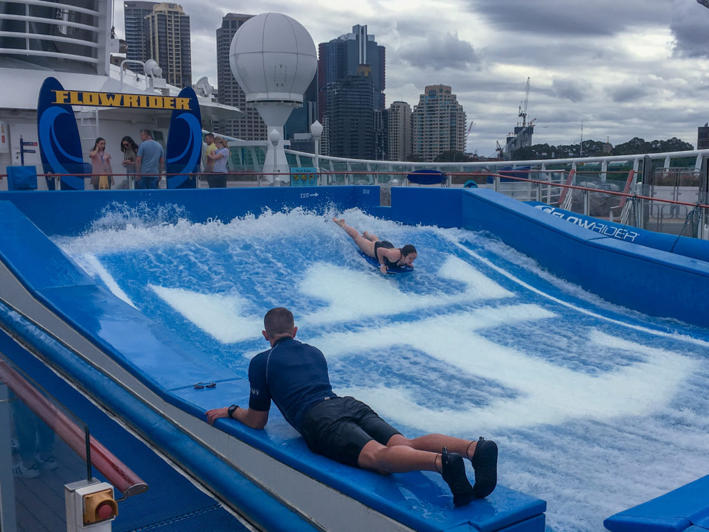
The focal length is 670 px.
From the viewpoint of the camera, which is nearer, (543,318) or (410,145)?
(543,318)

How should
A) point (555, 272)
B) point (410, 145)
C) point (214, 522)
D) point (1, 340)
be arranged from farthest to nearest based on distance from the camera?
point (410, 145), point (555, 272), point (1, 340), point (214, 522)

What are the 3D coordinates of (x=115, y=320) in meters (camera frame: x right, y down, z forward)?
(-1.96, 0.45, 5.52)

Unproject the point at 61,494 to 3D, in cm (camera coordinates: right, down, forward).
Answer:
(-94, 74, 216)

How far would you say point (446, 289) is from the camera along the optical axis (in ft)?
30.3

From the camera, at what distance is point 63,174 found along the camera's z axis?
971cm

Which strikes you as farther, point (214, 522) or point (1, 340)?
point (1, 340)

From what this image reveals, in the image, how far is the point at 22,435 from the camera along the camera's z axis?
2.31 m

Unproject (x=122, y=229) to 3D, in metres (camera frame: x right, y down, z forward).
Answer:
(-3.51, -0.55, 10.20)

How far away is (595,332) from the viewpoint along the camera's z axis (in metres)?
7.77

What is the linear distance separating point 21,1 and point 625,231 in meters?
14.5

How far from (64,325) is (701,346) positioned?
6.48m

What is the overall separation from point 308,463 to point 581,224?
905cm

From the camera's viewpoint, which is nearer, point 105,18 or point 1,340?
point 1,340

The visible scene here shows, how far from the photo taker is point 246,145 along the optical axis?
1054 inches

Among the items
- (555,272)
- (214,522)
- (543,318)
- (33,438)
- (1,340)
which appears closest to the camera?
(33,438)

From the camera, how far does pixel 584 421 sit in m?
5.28

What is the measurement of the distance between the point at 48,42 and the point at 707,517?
1880 cm

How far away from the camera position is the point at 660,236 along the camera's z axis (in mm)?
10086

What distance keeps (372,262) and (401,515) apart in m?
7.25

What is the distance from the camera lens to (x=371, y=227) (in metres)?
11.8

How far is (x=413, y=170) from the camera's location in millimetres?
16312

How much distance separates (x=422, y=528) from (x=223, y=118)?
21.3 metres
